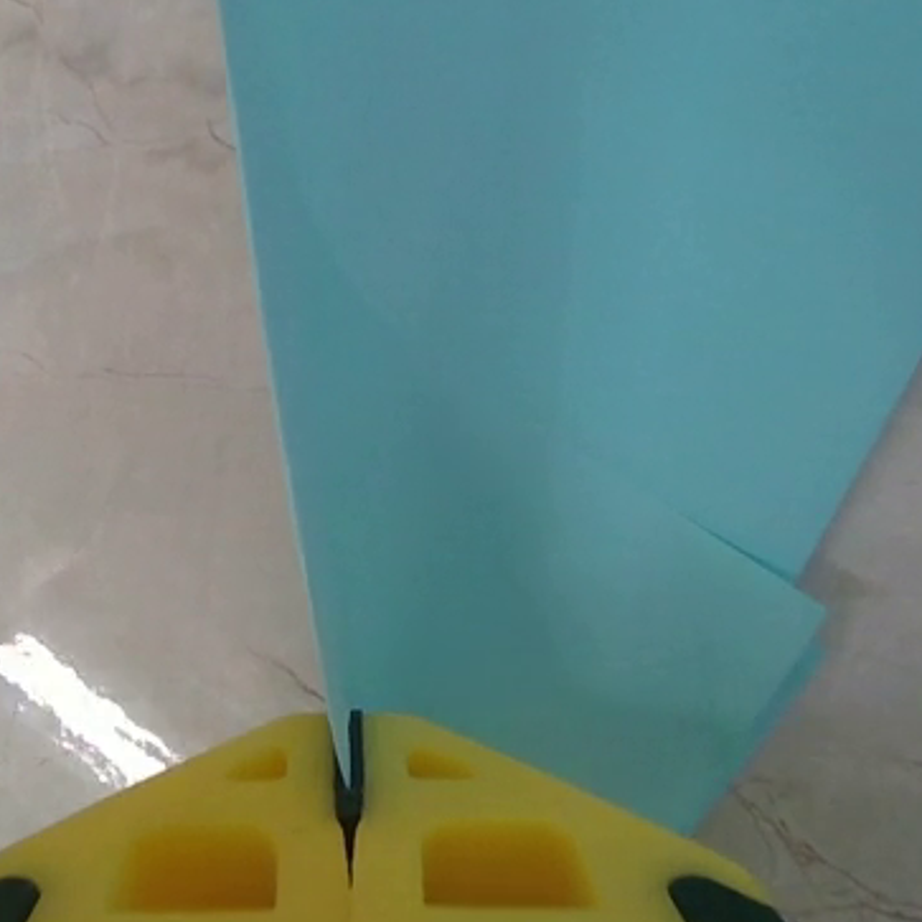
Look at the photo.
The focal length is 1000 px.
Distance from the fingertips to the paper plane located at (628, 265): 0.056 m.
